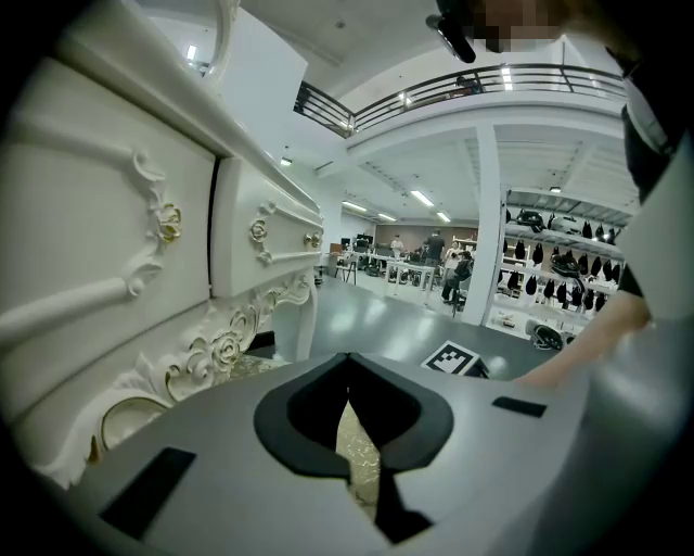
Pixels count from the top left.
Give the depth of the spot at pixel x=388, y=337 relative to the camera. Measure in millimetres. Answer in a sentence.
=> The spot at pixel x=388, y=337 sits 1295 millimetres from the camera.
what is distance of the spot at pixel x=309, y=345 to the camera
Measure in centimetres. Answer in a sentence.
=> The spot at pixel x=309, y=345 lies at roughly 62.2 centimetres from the camera.
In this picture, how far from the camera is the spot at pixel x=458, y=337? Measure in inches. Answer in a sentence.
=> Measured from the camera, the spot at pixel x=458, y=337 is 51.7 inches away.
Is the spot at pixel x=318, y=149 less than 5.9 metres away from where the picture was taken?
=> yes
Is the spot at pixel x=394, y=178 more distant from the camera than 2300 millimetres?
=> yes
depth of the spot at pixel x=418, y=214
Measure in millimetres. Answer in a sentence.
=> From the lens, the spot at pixel x=418, y=214 is about 5321 millimetres away.
